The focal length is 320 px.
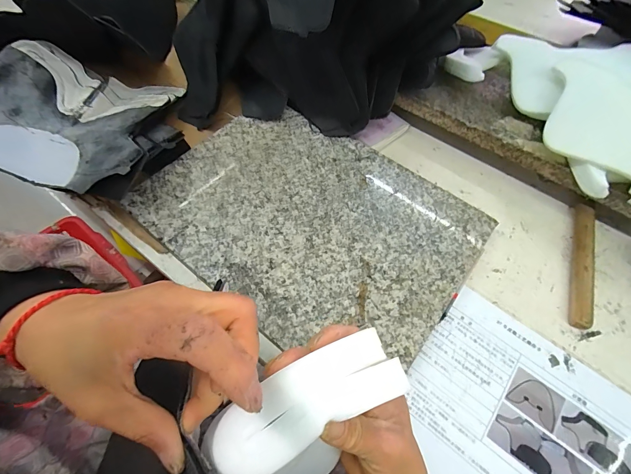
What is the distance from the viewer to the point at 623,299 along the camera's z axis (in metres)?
0.388

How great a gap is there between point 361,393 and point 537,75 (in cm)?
50.1

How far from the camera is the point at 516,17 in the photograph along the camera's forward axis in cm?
60.6

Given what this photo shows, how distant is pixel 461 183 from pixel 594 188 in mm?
151

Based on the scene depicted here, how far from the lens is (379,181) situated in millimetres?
441

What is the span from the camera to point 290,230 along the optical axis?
39.7 centimetres

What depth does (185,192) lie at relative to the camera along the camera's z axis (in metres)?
0.416

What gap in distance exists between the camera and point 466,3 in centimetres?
40.8

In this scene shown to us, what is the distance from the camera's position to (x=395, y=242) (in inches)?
15.52

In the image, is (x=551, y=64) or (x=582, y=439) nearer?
(x=582, y=439)

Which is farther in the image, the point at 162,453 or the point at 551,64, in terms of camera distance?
the point at 551,64

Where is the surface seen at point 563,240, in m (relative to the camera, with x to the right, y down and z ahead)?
(0.332, 0.005, 0.426)

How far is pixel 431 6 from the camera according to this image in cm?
40.5

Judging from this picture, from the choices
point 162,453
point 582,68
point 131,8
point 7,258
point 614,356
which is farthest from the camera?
point 131,8

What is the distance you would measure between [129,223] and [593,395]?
0.575 m

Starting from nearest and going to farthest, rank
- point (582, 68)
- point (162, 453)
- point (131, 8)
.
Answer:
point (162, 453), point (582, 68), point (131, 8)

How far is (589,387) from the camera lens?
337 mm

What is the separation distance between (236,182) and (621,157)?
0.480m

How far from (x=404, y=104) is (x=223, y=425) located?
48.8 centimetres

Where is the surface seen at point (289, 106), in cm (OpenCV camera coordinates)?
(-4.1, -20.3, 49.5)

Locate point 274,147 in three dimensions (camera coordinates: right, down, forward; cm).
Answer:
(-6.0, -13.1, 46.5)

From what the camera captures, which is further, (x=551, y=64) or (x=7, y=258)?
(x=551, y=64)

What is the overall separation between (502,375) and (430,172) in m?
0.287
